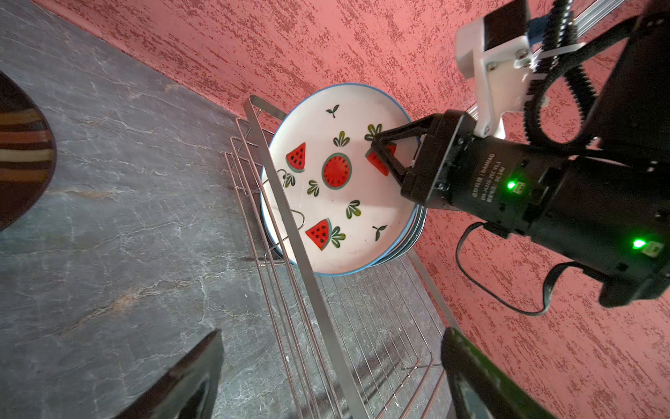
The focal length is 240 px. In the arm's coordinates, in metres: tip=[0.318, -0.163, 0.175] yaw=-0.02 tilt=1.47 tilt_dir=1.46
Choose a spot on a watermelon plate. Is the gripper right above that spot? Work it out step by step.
Watermelon plate: pixel (326, 203)
Spot straight below the gripper: below the picture
Gap right in the picture: about 0.039 m
Gap up in the picture: about 0.189 m
Picture right, in the arm's axes = (cos(yaw), sin(yaw)) = (cos(-0.02), sin(-0.02)) = (1.000, -0.020)
Picture up, in the arm's axes = (-sin(yaw), cos(yaw)) = (0.020, 1.000)
Move = gap right * picture right + gap up * picture up = 0.039 * (1.000, -0.020) + 0.189 * (0.020, 1.000) = (0.043, 0.188) m
Goal = tip + move = (0.318, -0.163) + (0.043, 0.188) = (0.361, 0.025) m
Distance to move = sqrt(0.043^2 + 0.188^2) = 0.193 m
Lined up (within 0.02 m)? 0.193 >= 0.02, so no
